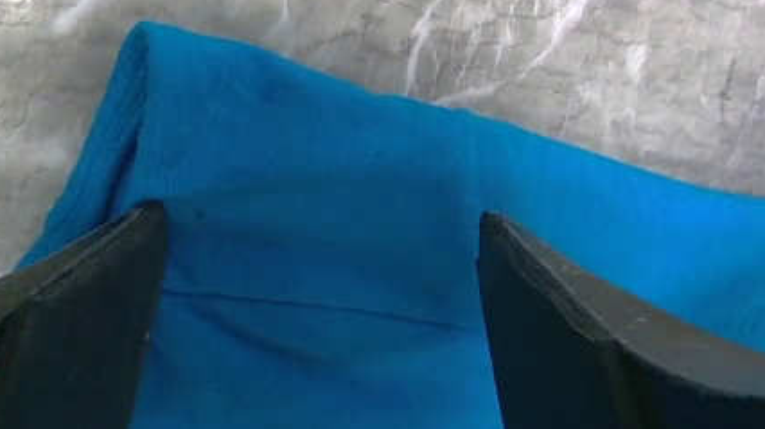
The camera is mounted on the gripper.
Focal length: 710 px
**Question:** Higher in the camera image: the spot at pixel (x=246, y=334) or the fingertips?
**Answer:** The fingertips

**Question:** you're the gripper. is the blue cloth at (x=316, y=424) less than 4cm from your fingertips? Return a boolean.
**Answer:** False

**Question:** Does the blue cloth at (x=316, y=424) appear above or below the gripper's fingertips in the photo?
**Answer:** Below

